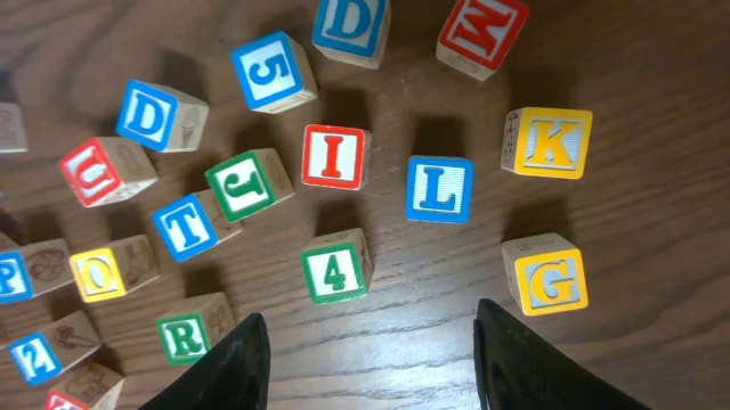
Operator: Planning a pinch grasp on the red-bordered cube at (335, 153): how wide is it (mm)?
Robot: 31
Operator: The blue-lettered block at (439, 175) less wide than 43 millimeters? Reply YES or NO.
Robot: YES
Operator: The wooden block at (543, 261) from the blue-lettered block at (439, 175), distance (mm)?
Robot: 63
